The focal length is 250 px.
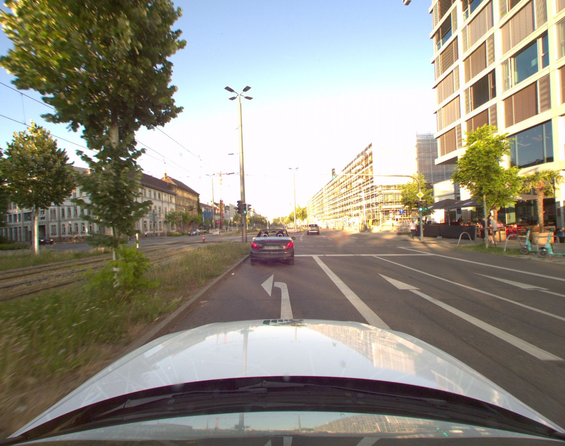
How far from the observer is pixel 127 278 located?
4.31 metres

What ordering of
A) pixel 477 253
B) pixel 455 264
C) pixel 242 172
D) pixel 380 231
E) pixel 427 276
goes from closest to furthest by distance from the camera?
pixel 427 276, pixel 455 264, pixel 477 253, pixel 242 172, pixel 380 231

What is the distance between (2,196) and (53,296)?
49.1 m

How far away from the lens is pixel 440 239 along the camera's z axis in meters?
20.8

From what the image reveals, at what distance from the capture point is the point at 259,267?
29.7ft

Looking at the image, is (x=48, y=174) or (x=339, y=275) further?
(x=48, y=174)

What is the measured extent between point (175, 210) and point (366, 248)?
2726 inches

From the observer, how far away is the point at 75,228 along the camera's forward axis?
54056mm

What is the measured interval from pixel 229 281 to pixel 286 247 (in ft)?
10.2

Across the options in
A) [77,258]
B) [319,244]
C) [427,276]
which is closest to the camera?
[427,276]

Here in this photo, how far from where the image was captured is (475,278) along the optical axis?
6.86 m

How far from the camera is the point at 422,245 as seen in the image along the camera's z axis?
16.9 meters

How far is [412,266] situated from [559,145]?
715 inches

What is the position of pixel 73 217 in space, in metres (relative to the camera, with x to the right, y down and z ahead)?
(-45.52, -1.09, 53.73)

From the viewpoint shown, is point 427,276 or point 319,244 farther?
point 319,244

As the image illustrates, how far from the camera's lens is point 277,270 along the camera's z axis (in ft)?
28.2

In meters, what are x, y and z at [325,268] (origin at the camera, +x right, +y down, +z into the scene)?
(1.47, 1.56, 8.65)

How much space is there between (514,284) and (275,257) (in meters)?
6.64

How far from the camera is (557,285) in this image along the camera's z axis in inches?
236

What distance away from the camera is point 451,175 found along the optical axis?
1459 centimetres

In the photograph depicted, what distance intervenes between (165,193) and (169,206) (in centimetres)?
421

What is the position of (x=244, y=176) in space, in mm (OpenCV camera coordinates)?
(-3155, -3687, 20307)

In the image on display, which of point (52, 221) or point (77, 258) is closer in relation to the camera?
point (77, 258)
